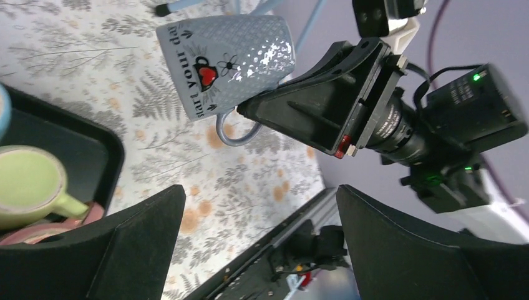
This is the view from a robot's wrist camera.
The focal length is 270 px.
If I pad the canvas so the mug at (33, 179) ends up centred, which side needs no padding, right or left? right
If the mug were pushed to the left in the image, would it end up nearer the photo's centre? no
